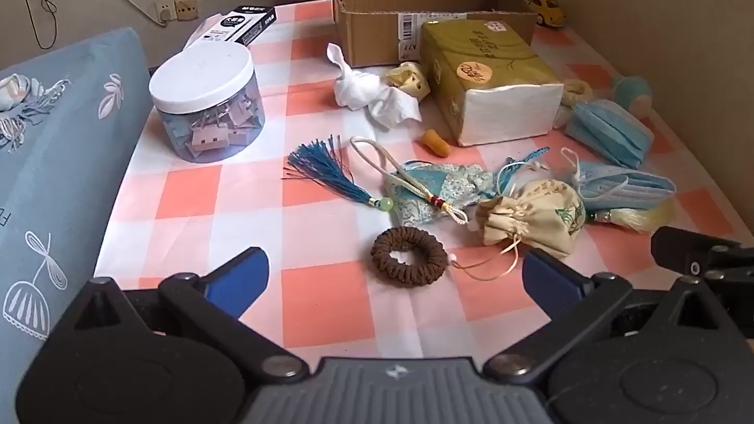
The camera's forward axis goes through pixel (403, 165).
(1) What are the coordinates, in inches, of the brown scrunchie in a camera-centered frame with axes x forward, y left, z up?
Solution: (9.9, -0.1, -2.0)
(2) With axes x forward, y left, z up, give the vector in inches that goes from the camera to the tissue pack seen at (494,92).
Solution: (11.8, -3.1, 2.1)
(3) I need the 3D location of the blue tassel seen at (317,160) in the camera's coordinate frame (x forward, y left, z up). What is it in inches?
Solution: (12.5, 2.6, 0.0)
